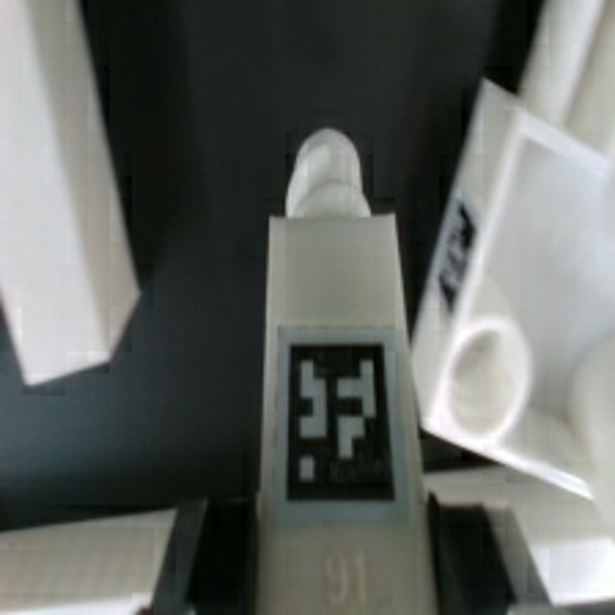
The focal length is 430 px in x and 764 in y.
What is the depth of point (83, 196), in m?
0.148
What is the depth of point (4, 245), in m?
0.141
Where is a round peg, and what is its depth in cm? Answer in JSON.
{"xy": [325, 174], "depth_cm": 10.3}
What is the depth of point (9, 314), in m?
0.147
